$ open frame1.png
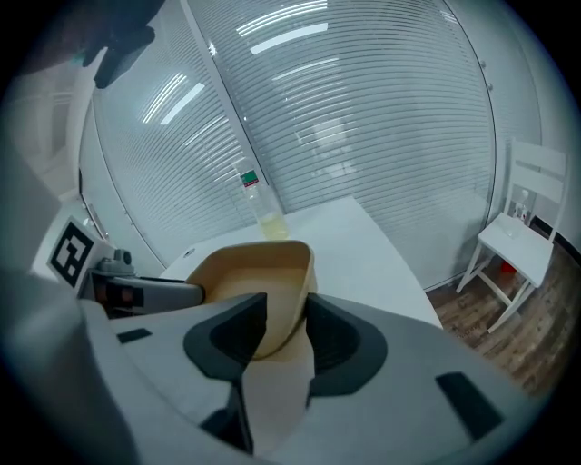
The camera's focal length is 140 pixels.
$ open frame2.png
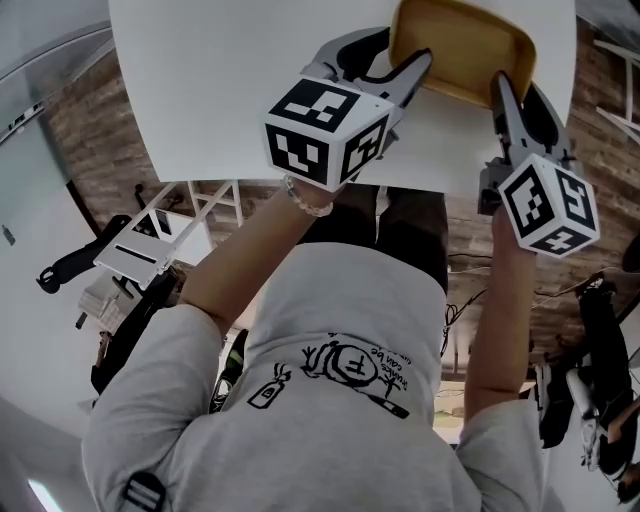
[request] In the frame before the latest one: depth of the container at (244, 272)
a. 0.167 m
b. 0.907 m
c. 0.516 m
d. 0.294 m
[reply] a. 0.167 m
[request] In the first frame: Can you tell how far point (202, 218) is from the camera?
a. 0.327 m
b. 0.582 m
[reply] b. 0.582 m
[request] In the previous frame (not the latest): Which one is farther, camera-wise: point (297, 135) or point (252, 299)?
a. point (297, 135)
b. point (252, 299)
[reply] a. point (297, 135)
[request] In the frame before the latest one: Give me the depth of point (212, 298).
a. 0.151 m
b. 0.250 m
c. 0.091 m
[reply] a. 0.151 m
